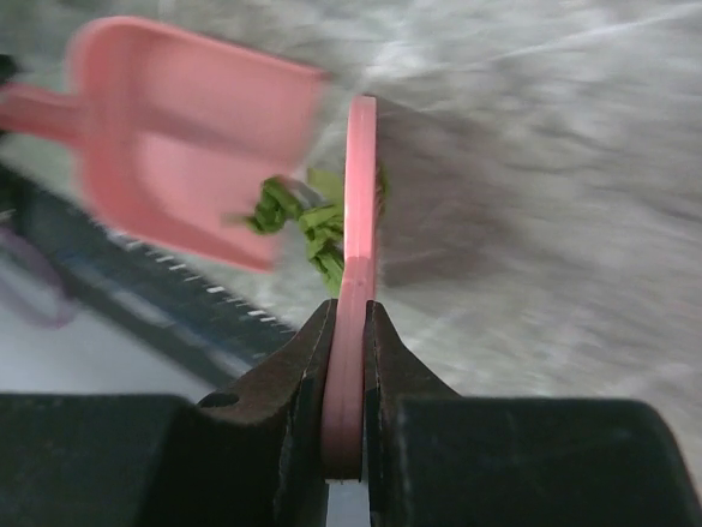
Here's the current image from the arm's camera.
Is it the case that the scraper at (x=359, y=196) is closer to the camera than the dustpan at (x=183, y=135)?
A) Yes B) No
A
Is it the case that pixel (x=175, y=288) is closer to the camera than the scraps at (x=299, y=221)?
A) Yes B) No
B
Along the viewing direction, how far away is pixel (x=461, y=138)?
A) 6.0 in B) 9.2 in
B
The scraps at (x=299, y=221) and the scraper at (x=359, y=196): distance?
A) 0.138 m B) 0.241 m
A
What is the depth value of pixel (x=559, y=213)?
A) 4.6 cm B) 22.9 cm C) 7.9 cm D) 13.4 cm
B
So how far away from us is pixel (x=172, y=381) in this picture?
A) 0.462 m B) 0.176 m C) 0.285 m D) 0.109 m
A
